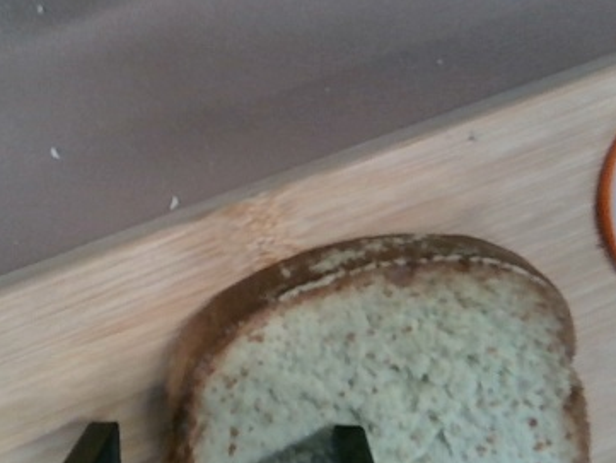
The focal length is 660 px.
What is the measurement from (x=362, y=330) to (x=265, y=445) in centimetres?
3.5

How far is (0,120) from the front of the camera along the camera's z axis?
149 millimetres

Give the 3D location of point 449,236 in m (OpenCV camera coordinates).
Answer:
(0.035, 0.001, 0.167)

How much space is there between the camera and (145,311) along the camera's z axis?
157 mm

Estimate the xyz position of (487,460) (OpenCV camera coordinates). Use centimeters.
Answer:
(4.5, 5.8, 17.1)

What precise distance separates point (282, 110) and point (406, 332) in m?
0.06

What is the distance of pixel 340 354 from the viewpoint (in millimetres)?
152

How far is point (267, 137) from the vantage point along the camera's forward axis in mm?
166

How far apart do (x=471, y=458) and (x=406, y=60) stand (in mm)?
102

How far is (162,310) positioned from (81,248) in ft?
0.08

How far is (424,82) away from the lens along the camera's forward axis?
0.567 ft

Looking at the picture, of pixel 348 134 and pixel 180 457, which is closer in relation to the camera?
pixel 180 457

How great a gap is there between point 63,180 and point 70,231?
0.01 metres

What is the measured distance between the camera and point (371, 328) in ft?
0.50

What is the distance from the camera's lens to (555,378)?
0.17 meters

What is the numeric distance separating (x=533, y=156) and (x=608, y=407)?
0.08 metres

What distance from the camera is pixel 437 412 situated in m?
0.16

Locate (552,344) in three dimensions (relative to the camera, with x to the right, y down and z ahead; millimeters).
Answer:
(60, 28, 166)

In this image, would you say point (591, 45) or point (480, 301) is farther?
point (591, 45)

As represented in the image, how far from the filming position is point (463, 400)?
16.5 cm
